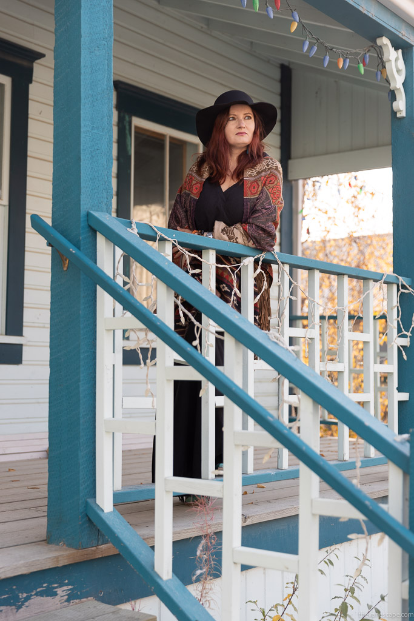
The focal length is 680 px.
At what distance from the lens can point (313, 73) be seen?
21.1 ft

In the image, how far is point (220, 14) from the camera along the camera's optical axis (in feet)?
16.8

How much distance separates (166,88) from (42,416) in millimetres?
2781

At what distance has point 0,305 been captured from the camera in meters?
4.39

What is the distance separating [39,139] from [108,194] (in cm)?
269

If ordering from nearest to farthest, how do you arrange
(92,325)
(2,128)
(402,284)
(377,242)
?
(92,325) → (402,284) → (2,128) → (377,242)

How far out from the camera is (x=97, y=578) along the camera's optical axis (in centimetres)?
202

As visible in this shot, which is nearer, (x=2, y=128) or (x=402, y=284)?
(x=402, y=284)

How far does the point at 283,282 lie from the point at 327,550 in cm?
116

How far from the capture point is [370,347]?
322 cm

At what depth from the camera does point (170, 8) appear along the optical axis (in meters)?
5.43

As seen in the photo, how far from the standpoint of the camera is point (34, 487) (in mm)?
3066

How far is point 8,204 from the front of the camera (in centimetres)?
442

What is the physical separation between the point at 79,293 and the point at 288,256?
41.4 inches

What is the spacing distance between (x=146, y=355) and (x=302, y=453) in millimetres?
3648

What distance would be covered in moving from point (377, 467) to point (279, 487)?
1.18 m

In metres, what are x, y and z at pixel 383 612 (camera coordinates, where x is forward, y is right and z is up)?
(3.36, 0.88, -1.50)

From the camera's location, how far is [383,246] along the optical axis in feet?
42.5

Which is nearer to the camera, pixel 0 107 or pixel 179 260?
pixel 179 260

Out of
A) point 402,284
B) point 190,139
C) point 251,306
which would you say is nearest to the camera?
point 251,306

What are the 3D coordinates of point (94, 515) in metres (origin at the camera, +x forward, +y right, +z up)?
(2.01, -0.33, -0.61)

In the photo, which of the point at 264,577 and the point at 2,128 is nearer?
the point at 264,577

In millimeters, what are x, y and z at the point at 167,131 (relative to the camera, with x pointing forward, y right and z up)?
(5512, -321, 1457)
